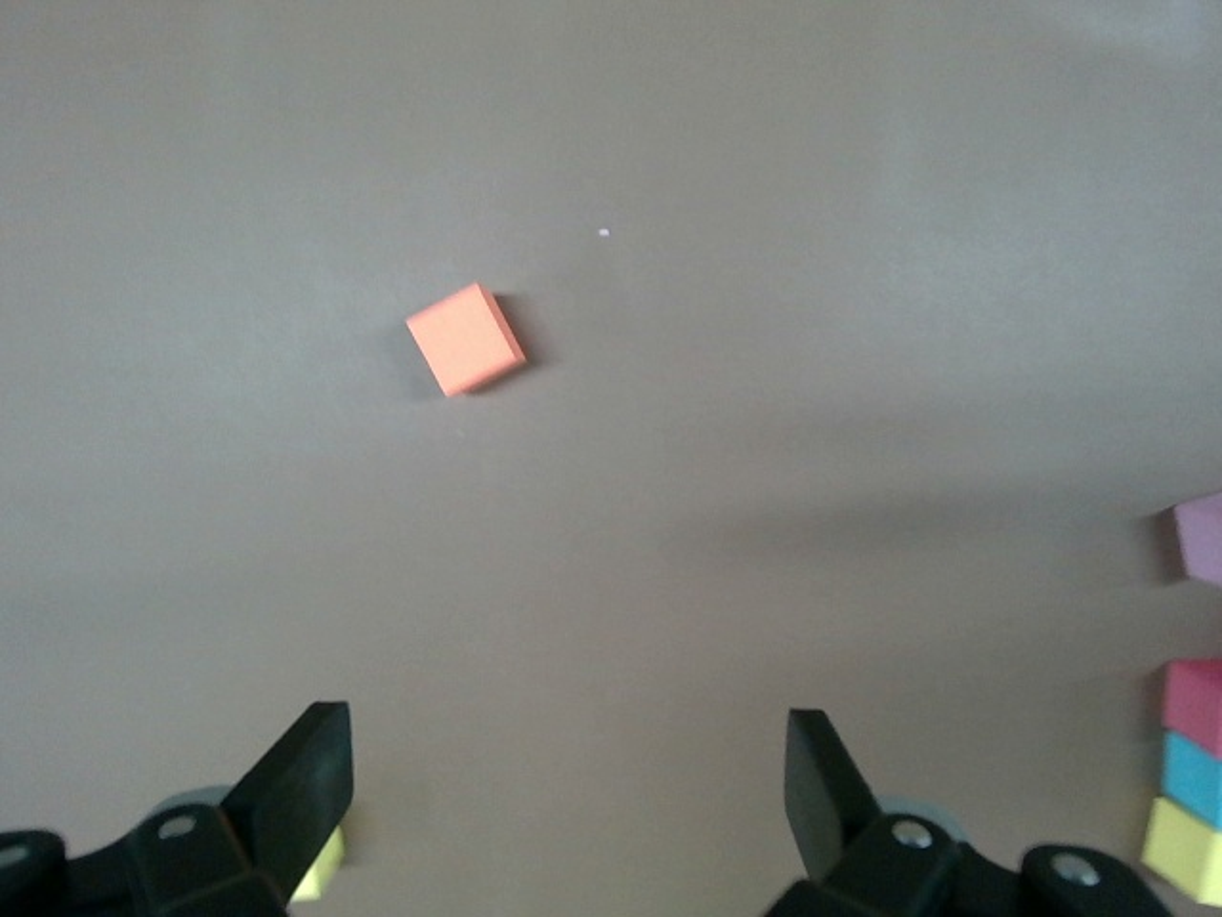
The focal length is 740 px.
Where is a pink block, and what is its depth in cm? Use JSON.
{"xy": [1194, 679], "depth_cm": 61.5}
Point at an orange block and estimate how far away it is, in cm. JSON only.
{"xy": [464, 335], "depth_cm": 53.4}
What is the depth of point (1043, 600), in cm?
62.9
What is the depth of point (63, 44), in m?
0.57
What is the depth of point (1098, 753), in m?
0.65
